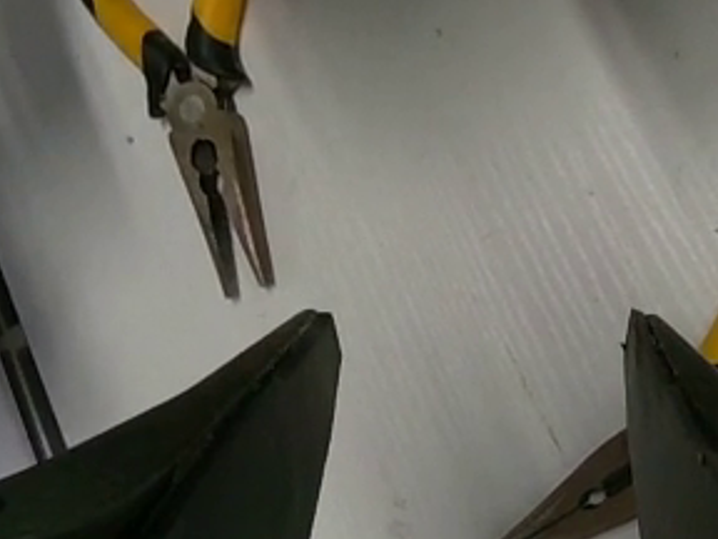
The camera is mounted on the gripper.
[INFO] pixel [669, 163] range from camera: 261 mm.
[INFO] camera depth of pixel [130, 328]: 340 mm.
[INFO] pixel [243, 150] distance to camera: 317 mm.
